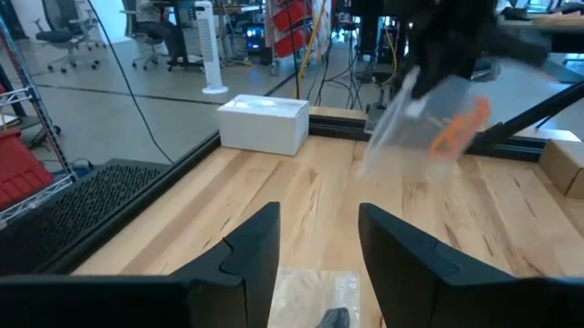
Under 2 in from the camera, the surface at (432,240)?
no

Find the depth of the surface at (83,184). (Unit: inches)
The depth is 29.8 in.

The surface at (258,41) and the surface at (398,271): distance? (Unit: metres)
I get 4.672 m.

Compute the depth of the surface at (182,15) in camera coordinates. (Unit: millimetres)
It's roughly 3983 mm from the lens.

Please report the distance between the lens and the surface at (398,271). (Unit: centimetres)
I'd say 7.5 cm.

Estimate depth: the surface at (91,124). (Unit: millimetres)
Its depth is about 2687 mm.

